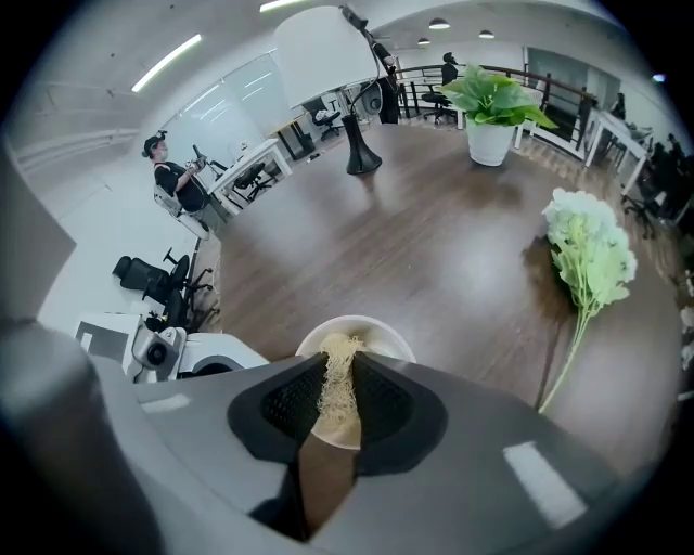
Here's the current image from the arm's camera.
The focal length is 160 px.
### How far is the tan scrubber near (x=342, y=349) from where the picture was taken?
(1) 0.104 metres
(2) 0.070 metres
1

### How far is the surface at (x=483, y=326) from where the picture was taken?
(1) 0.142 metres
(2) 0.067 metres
1

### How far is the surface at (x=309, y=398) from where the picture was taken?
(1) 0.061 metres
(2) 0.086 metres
2

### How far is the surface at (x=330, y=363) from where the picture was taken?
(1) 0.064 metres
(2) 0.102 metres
2

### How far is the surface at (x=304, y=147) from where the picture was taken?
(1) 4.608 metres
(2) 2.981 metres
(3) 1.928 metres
2

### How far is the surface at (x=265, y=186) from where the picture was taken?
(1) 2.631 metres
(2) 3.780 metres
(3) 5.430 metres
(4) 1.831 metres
1

